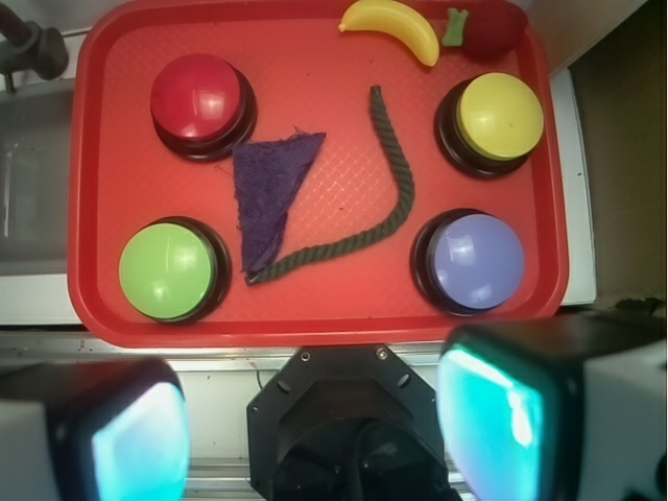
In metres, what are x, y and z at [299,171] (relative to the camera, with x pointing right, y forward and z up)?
(-0.014, 0.273, 0.066)

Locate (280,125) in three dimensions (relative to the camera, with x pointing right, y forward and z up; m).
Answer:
(-0.031, 0.289, 0.110)

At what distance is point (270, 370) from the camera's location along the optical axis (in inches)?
11.15

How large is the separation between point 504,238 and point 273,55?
24.4 centimetres

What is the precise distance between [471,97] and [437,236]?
0.114 meters

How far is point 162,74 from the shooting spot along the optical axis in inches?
10.15

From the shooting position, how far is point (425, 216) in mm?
285

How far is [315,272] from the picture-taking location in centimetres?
28.1

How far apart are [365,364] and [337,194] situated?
0.138m

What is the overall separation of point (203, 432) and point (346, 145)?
269 millimetres

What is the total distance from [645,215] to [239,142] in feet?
1.071

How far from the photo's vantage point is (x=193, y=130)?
255 millimetres

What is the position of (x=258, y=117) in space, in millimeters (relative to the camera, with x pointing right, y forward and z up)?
(-50, 289, 117)

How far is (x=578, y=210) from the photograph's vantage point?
29.6 cm

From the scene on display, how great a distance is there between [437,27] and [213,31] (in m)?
0.200

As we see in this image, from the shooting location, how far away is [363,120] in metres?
0.290

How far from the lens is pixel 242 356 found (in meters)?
0.282

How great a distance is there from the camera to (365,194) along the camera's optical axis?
286 millimetres
